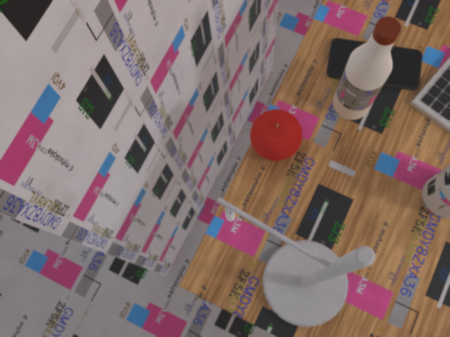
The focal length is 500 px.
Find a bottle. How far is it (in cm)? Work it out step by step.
Position in the image: (366, 71)
Edge pixels: (350, 57), (386, 78)
Size in pixels = √((386 - 350)² + (78 - 57)²) = 42 px
Physical size ≈ 5.7 cm
Distance from the camera = focal length × physical size / size in pixels = 500 × 5.7 / 42 = 67.9 cm
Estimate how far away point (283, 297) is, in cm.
73.2
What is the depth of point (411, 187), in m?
0.781
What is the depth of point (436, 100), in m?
0.799
